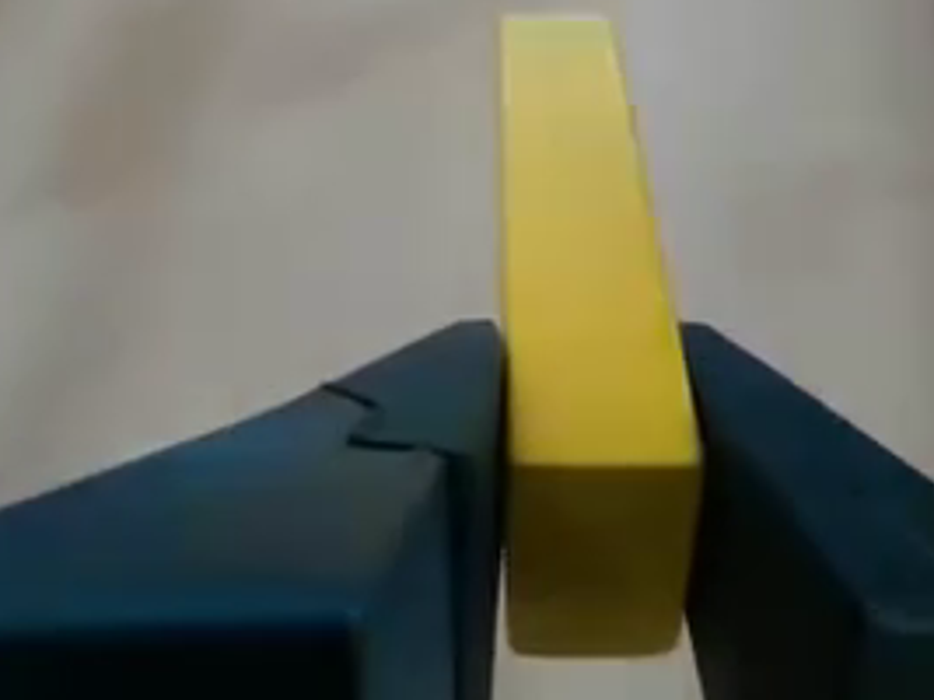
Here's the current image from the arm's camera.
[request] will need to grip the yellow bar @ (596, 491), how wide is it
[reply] 0.015 meters
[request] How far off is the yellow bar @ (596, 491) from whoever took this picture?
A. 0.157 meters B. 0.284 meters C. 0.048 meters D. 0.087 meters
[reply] D
